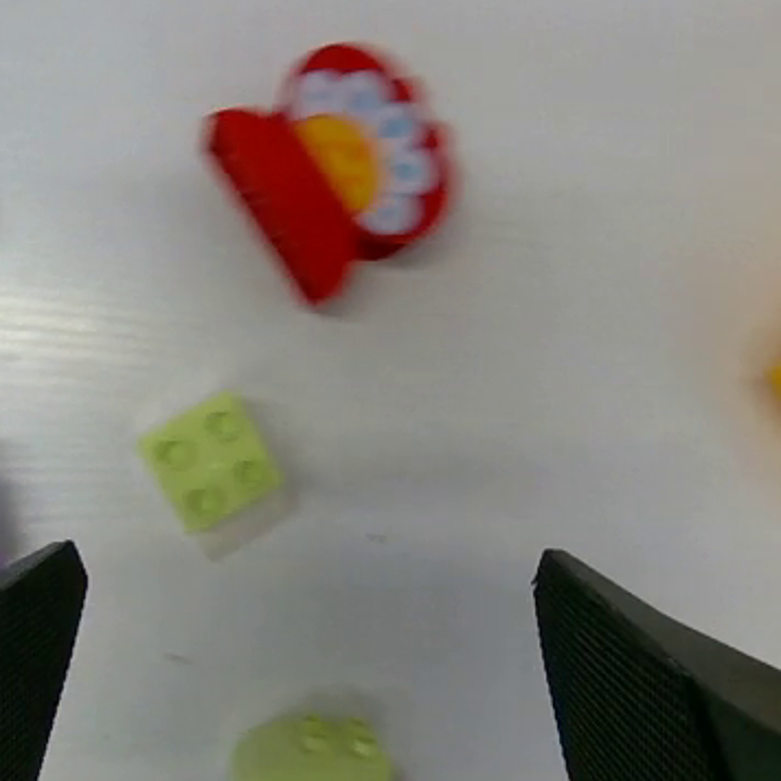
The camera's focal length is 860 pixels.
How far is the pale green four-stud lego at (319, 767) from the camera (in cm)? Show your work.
Actual size ≈ 5.2 cm
Edges: (231, 762), (391, 772)
Apparent size = √((391 - 231)² + (772 - 762)²) = 160 px
Depth = focal length · actual size / apparent size = 860 · 5.2 / 160 = 27.9 cm
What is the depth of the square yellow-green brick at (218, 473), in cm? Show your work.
Actual size ≈ 3.1 cm
Edges: (183, 414), (239, 509)
Apparent size = √((239 - 183)² + (509 - 414)²) = 110 px
Depth = focal length · actual size / apparent size = 860 · 3.1 / 110 = 24.2 cm
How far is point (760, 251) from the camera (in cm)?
32.3
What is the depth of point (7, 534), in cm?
27.2
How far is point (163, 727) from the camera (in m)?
0.285
